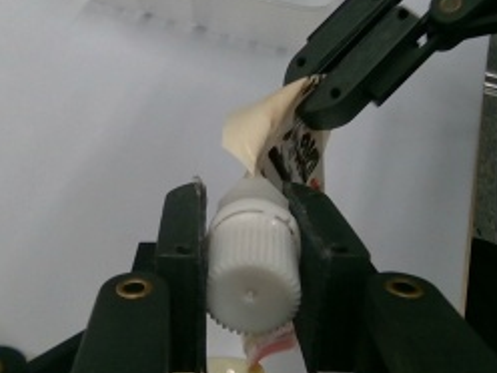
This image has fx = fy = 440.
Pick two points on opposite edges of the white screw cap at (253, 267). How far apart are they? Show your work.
Real span ≈ 3.5 cm
Edges: (253, 179), (253, 333)
Span in pixels = 333 - 179 = 154 px
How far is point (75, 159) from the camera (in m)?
0.308
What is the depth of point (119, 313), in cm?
6.6
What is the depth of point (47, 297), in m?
0.259
